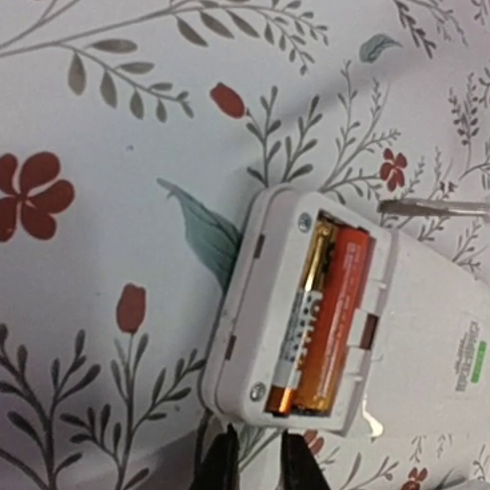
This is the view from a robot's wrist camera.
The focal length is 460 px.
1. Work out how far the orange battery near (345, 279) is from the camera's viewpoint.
3.9 in
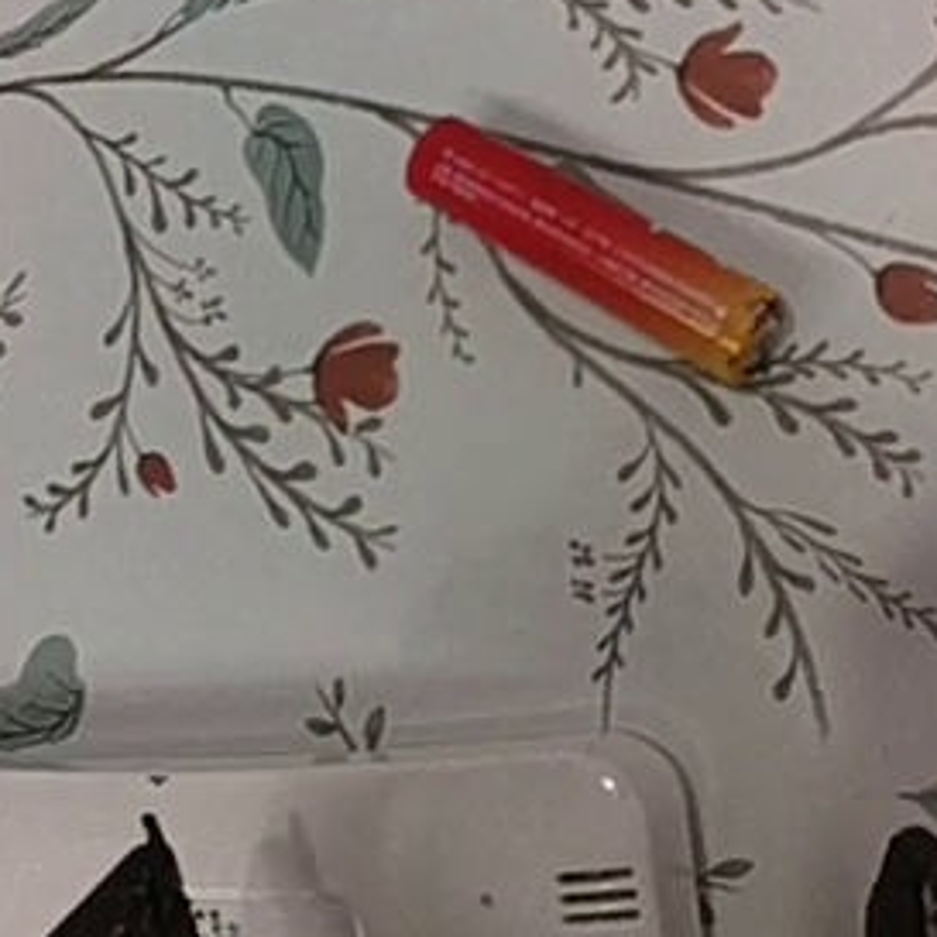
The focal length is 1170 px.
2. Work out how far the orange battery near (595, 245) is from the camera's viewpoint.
4.6 in
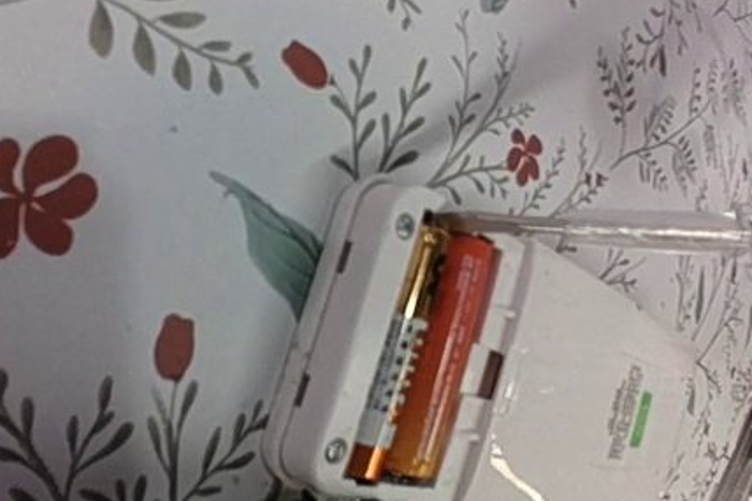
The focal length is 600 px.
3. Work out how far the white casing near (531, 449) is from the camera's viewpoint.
4.3 in
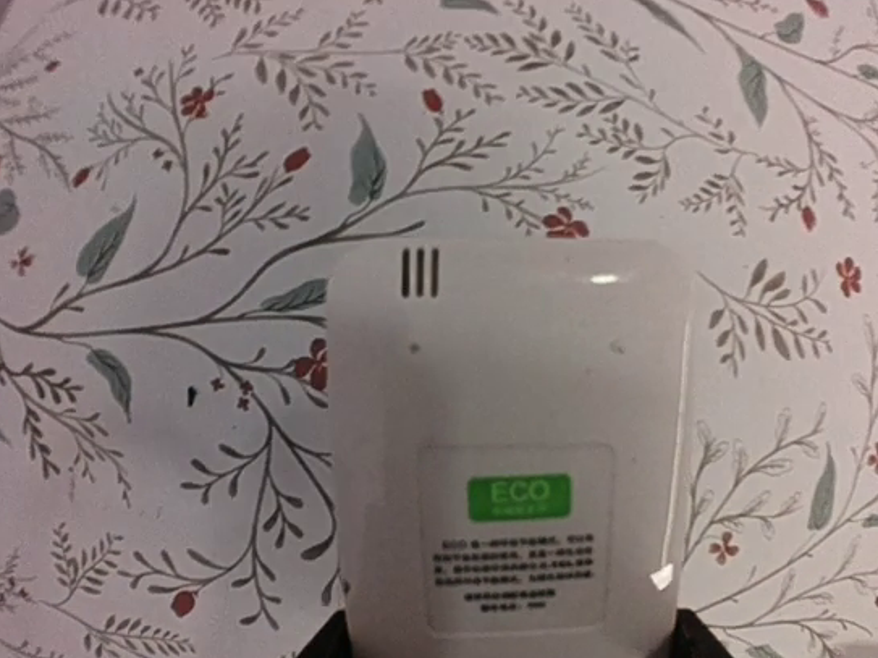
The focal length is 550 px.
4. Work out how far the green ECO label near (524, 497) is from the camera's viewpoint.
3.0 in
